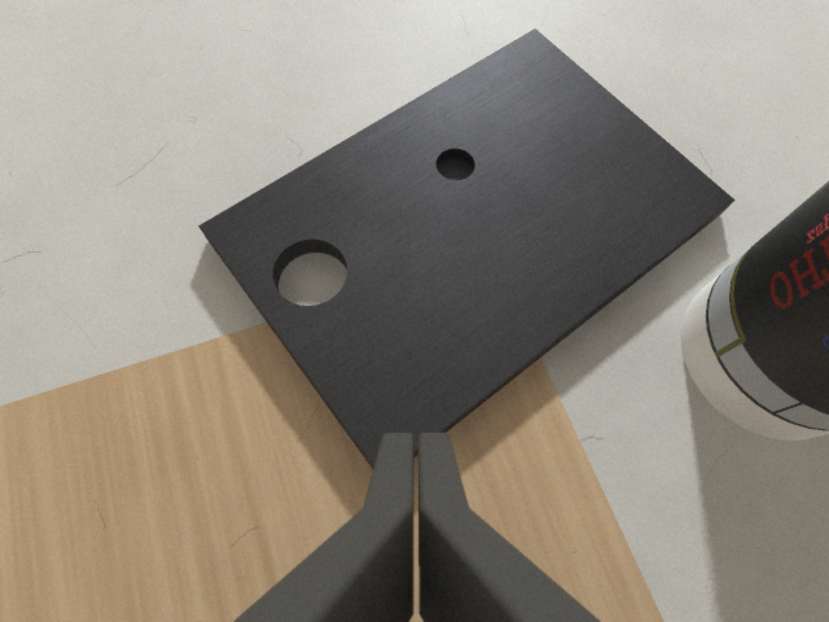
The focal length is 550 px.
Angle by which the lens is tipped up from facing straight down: 23 degrees
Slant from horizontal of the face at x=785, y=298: 90 degrees
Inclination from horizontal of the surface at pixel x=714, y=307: 90 degrees
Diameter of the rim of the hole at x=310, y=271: 0.9 inches
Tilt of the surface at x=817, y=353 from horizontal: 90 degrees
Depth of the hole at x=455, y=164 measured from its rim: 0.2 inches
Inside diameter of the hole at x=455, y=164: 0.5 inches
